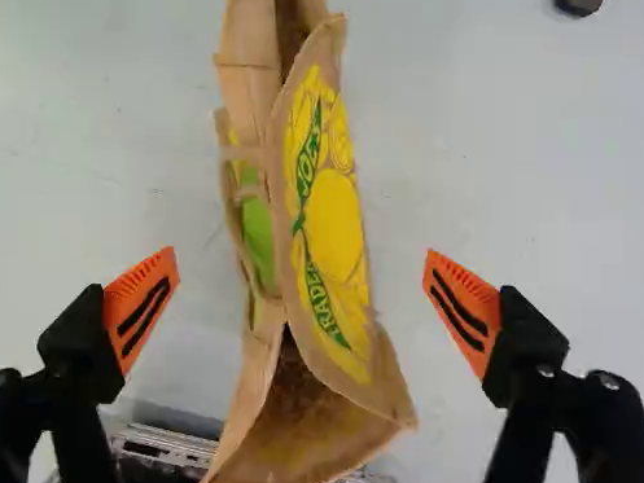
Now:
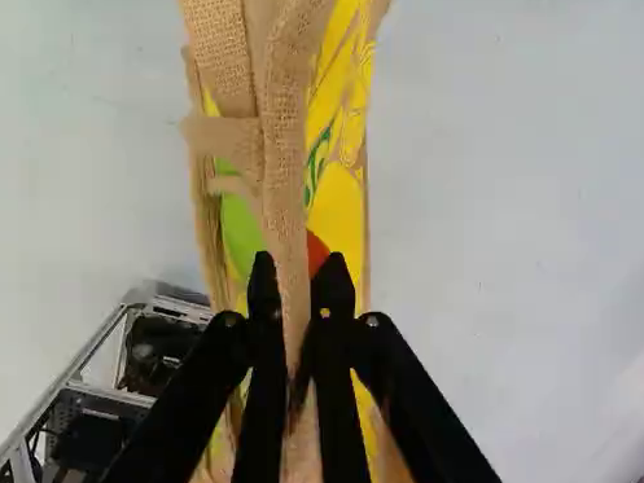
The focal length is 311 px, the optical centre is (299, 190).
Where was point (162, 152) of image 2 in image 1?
[143, 228]
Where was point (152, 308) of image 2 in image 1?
[122, 444]
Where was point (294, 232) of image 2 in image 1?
moved
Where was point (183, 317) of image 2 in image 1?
[162, 457]
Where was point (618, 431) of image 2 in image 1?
out of view
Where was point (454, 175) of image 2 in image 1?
[509, 233]
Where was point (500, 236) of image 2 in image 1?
[581, 309]
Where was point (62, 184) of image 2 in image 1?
[21, 275]
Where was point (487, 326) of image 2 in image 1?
hidden
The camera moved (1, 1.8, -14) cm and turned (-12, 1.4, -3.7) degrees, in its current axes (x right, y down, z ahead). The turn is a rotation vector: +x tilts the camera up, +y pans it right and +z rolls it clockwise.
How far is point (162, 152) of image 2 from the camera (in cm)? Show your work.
Match in image 1: (143, 228)
Lens distortion: small
With the camera's turn undone = (143, 228) rotated by (12, -1.4, 3.7) degrees = (133, 152)
Shift in x = 133 − 162 = -29 px
Pixels from centre = 133 − 299 = -166 px
Depth = (focal length × move right − pixels from centre × move ahead) / shift = (311 × 1 − (-166) × (-14)) / (-29) = (311 − 2324) / (-29) = -2013 / (-29) = 69.4 cm
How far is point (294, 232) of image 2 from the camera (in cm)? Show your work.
Match in image 1: it moved, so can't triangulate
Depth by eye ≈ 10.7 cm
